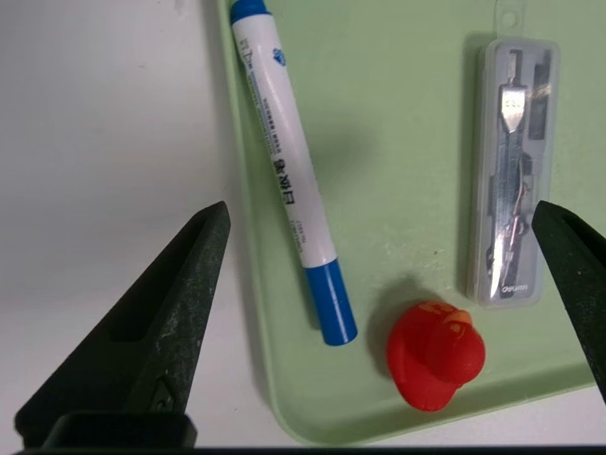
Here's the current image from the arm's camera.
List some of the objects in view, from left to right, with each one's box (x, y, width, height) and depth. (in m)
1. blue and white marker: [231, 0, 126, 346]; 0.157 m
2. red rubber duck: [386, 301, 99, 110]; 0.174 m

